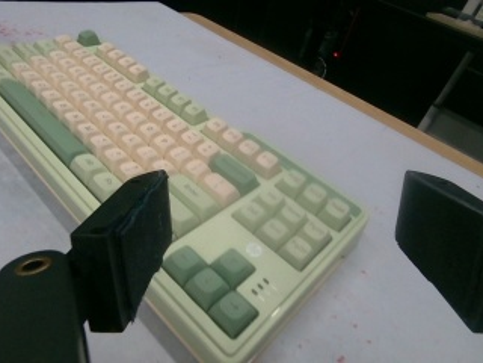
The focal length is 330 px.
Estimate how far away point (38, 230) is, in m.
0.20
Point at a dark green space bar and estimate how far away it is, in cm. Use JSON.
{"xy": [65, 145], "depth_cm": 22.7}
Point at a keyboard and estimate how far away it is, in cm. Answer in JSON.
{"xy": [98, 123], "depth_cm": 25.7}
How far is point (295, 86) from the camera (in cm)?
47.9
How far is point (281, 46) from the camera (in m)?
1.71
